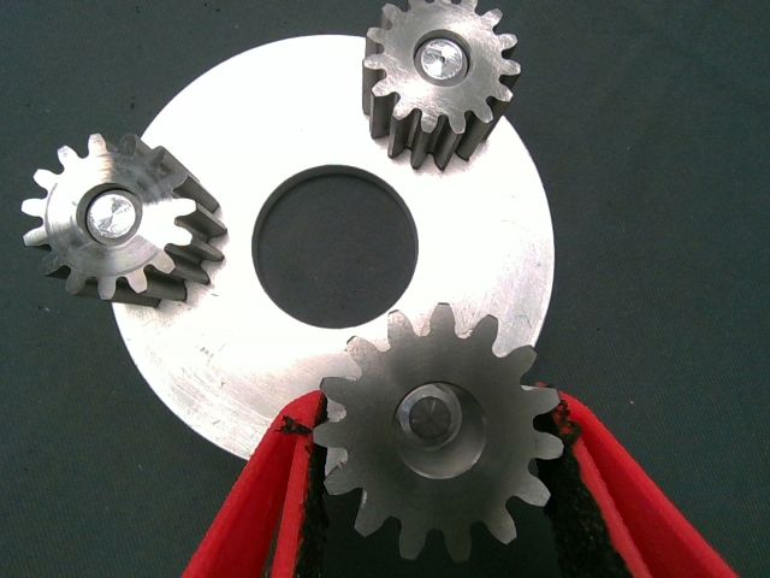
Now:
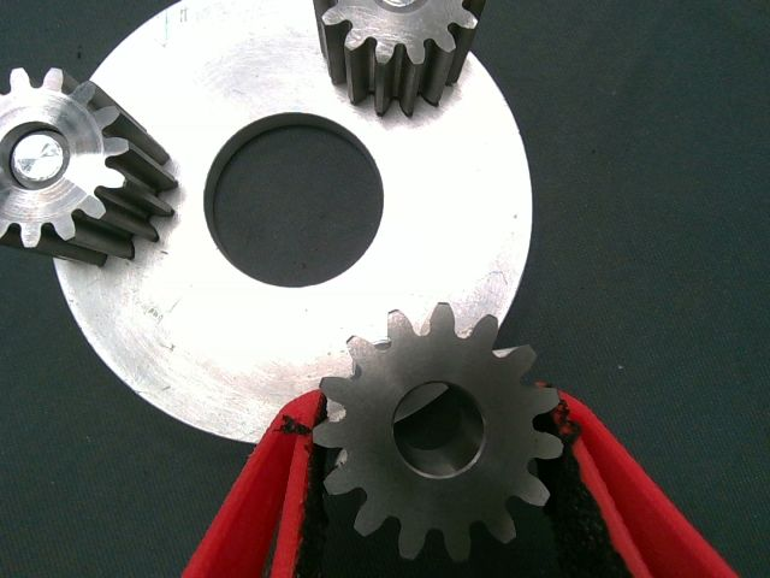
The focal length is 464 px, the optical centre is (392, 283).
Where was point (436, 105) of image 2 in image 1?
[467, 160]
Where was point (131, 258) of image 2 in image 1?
[184, 300]
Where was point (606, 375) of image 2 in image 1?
[619, 409]
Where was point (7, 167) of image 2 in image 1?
[84, 225]
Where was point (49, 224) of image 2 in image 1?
[123, 278]
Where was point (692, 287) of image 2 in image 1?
[698, 328]
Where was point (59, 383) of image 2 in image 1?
[113, 415]
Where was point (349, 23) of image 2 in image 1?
[397, 94]
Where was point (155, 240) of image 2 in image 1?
[206, 283]
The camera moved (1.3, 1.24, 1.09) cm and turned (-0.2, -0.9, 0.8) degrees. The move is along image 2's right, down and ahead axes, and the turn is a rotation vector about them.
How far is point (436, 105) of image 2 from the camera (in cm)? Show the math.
Same point in image 1: (467, 160)
Lens distortion: small
Without the rotation = (467, 160) rotated by (0.2, 0.9, -0.8) degrees = (473, 157)
Parallax in y = 157 - 105 = 52 px
Pixels from centre = 157 - 283 = -126 px
Depth = (focal length * move down - pixels from centre * move ahead) / parallax = (464 * 1.24 - (-126) * 1.09) / 52 = (575.36 - (-137.34)) / 52 = 712.7 / 52 = 13.7 cm
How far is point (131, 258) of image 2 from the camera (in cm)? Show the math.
Same point in image 1: (184, 300)
Lens distortion: small
Without the rotation = (184, 300) rotated by (0.2, 0.9, -0.8) degrees = (193, 301)
Parallax in x = 193 - 131 = 62 px
Pixels from centre = 193 - 392 = -199 px
Depth = (focal length * move right - pixels from centre * move ahead) / parallax = (464 * 1.3 - (-199) * 1.09) / 62 = (603.2 - (-216.91)) / 62 = 820.11 / 62 = 13.2 cm
